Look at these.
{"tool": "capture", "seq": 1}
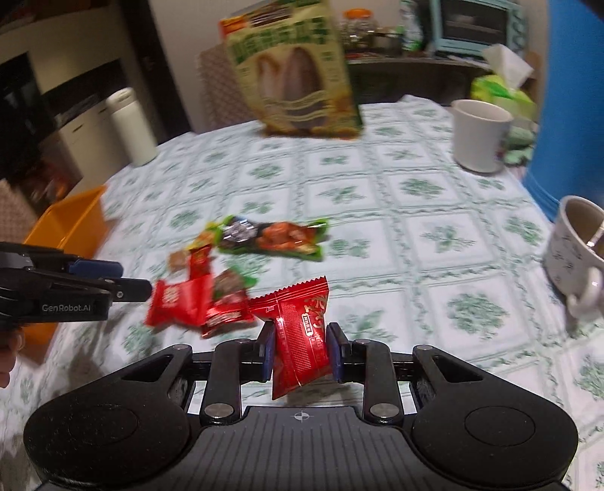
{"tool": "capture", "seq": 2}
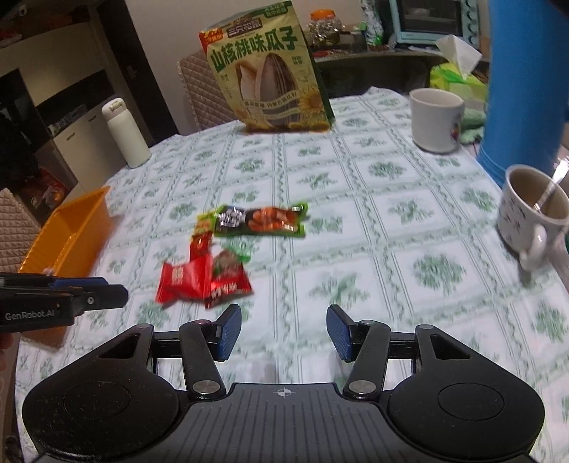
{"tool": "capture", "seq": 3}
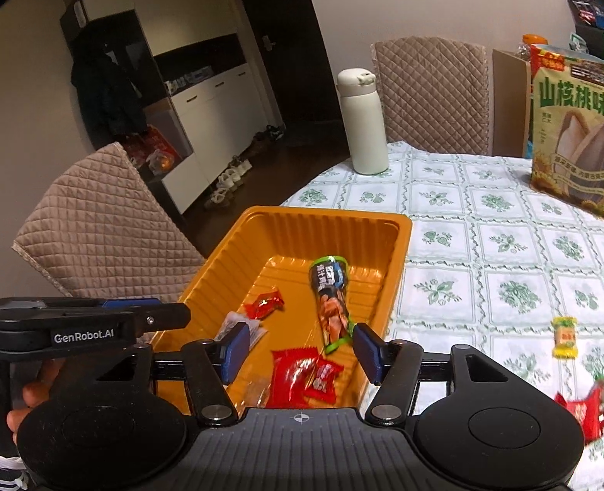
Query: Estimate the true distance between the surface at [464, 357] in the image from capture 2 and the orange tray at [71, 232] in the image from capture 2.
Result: 64.3 centimetres
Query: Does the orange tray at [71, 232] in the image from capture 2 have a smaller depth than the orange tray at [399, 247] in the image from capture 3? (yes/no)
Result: No
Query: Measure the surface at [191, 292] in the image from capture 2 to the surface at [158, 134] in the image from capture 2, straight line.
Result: 333.2 centimetres
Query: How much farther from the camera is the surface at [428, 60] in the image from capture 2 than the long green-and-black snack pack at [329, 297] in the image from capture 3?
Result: 49.8 centimetres
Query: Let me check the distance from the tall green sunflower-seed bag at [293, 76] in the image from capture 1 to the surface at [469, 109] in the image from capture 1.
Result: 26.3 centimetres
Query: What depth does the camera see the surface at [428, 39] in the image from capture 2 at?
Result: 73.3 centimetres
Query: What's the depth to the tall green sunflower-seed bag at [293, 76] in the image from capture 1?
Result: 36.1 centimetres
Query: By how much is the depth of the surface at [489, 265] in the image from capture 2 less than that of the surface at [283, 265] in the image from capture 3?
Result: 17.4 centimetres
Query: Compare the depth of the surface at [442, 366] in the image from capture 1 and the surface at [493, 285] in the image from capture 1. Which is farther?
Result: The surface at [493, 285] in the image from capture 1
